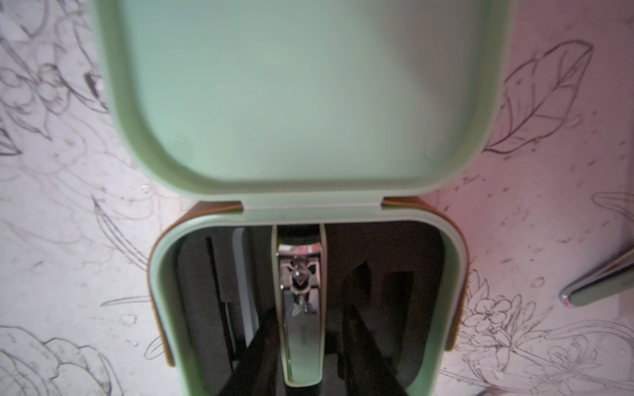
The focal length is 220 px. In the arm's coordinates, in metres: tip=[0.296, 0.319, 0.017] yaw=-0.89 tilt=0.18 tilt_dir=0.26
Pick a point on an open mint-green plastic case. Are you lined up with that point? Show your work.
Open mint-green plastic case: pixel (161, 274)
Spot straight below the gripper: (313, 319)
Offset right in the image ≈ -0.050 m
Offset up in the image ≈ 0.032 m
Image right, in the arm's axes = (cos(yaw), sin(yaw)) = (cos(-0.89), sin(-0.89)) = (0.629, -0.777)
Image up, in the arm's axes = (-sin(yaw), cos(yaw)) = (0.777, 0.629)
Move = offset right × image right + offset up × image up = -0.050 × (0.629, -0.777) + 0.032 × (0.777, 0.629) = (-0.007, 0.059) m
New position = tip + move = (0.296, 0.319) + (-0.007, 0.059) = (0.289, 0.378) m
Length of the move = √((-0.007)² + 0.059²) = 0.059 m
Lined up (within 0.02 m)? 0.059 ≥ 0.02, so no
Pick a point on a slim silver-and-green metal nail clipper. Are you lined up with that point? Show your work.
Slim silver-and-green metal nail clipper: pixel (301, 329)
Spot straight below the gripper: (313, 319)
Offset right in the image ≈ -0.005 m
Offset up in the image ≈ 0.005 m, ignoring height (the point only appears below the landing spot because of the viewpoint)
Image right, in the arm's axes = (cos(yaw), sin(yaw)) = (cos(-0.89), sin(-0.89)) = (0.629, -0.777)
Image up, in the arm's axes = (-sin(yaw), cos(yaw)) = (0.777, 0.629)
Move = offset right × image right + offset up × image up = -0.005 × (0.629, -0.777) + 0.005 × (0.777, 0.629) = (0.001, 0.007) m
New position = tip + move = (0.296, 0.319) + (0.001, 0.007) = (0.297, 0.326) m
Length of the move = √(0.001² + 0.007²) = 0.007 m
Lined up (within 0.02 m)? 0.007 < 0.02, so yes
